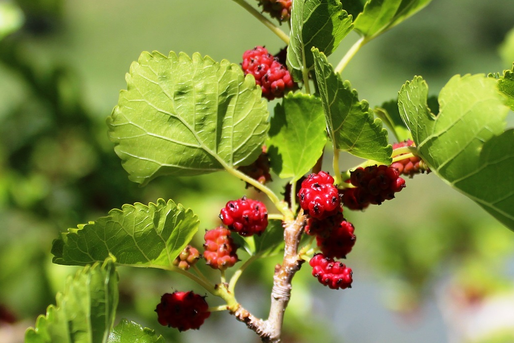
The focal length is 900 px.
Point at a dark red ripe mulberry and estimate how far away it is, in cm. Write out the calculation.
Location: (372, 186)
Edge pixels: (342, 198), (399, 175)
Size in the image = sqrt((399 - 342)^2 + (198 - 175)^2) = 61 px
Real size ≈ 1.7 cm
Distance = focal length * real size / size in the image = 900 * 1.7 / 61 = 25.1 cm
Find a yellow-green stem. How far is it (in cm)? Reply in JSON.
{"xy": [263, 20], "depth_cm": 27.2}
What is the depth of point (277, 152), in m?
0.27
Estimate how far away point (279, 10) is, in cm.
27.6
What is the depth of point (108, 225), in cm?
23.3
